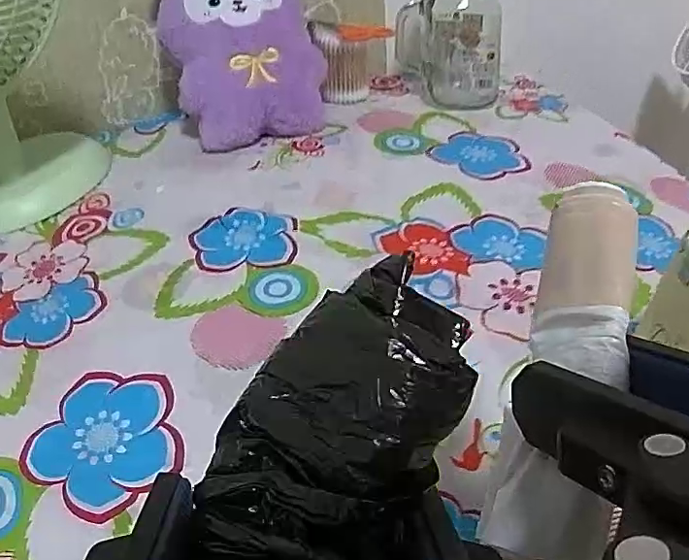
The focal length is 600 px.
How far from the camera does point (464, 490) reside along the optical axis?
24.1 cm

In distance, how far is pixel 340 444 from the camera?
3.83 inches

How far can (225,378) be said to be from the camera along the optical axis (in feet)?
0.979

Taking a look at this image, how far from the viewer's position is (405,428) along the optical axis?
98 millimetres

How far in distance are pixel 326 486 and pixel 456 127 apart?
1.620 ft

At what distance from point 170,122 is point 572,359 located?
0.552 m

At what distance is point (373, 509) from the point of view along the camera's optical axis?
95 millimetres

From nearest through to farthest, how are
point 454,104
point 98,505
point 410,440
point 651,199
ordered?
point 410,440 → point 98,505 → point 651,199 → point 454,104

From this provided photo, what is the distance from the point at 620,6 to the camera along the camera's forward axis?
72.3cm

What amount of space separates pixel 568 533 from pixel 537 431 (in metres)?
0.027

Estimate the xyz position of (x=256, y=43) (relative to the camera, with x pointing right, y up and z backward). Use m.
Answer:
(-0.073, 0.210, -0.494)

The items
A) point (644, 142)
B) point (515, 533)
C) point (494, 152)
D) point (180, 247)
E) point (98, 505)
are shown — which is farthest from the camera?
point (644, 142)

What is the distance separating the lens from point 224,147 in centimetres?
51.6

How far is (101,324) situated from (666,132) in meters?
0.917

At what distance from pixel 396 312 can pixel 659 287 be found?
7.11 inches

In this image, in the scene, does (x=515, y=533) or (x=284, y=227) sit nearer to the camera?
(x=515, y=533)

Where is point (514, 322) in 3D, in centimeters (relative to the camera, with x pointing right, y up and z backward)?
(9.6, -2.3, -32.6)

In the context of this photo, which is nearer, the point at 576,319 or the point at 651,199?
the point at 576,319

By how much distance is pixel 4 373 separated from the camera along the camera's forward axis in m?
0.304

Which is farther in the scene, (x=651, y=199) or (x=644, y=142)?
(x=644, y=142)

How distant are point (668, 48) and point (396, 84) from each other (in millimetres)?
499

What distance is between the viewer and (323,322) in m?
0.111

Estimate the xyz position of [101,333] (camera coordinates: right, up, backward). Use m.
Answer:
(-0.143, -0.030, -0.331)
